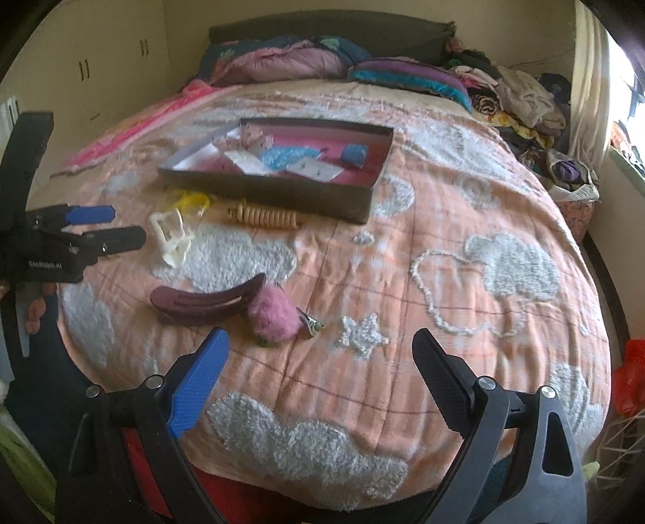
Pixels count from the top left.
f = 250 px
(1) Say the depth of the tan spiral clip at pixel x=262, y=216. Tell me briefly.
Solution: Approximately 24.1 cm.
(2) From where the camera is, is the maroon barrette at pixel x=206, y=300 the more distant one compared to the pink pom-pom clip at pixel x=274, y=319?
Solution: Yes.
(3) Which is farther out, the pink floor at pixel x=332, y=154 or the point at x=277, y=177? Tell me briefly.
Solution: The pink floor at pixel x=332, y=154 sits farther back.
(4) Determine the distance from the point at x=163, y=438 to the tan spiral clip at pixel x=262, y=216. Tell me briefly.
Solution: It comes to 21.9 cm.
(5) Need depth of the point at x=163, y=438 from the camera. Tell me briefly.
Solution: Somewhere near 4.6 cm.
